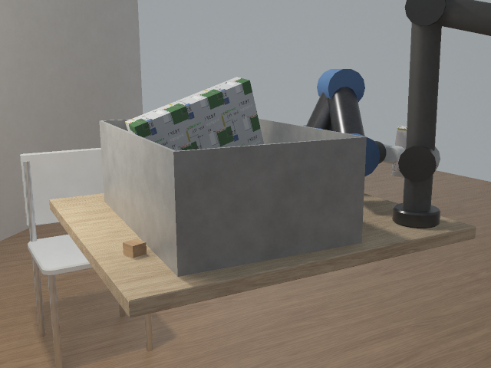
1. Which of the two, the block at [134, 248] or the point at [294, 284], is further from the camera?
the point at [294, 284]
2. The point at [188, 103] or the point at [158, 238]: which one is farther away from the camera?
the point at [188, 103]
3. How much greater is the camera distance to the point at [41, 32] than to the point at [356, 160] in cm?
309 centimetres
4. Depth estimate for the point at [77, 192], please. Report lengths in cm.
242 centimetres
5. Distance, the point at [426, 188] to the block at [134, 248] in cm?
66 centimetres
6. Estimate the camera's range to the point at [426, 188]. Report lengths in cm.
119 centimetres
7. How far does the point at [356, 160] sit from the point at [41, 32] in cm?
376 centimetres
